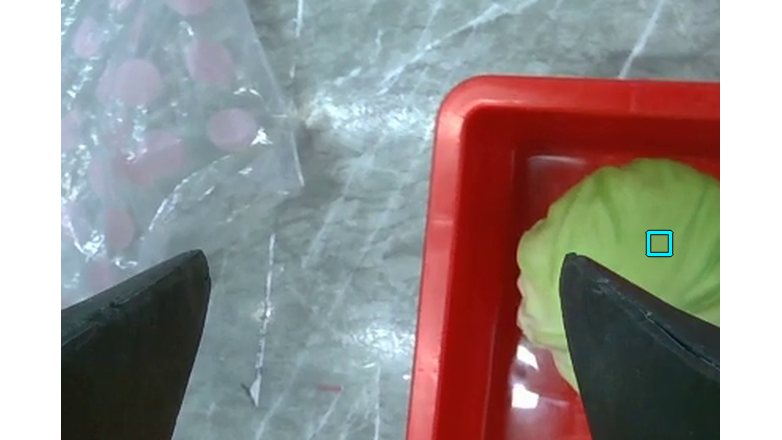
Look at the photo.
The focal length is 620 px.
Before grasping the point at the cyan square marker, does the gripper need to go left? No
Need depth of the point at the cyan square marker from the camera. 8.6 inches
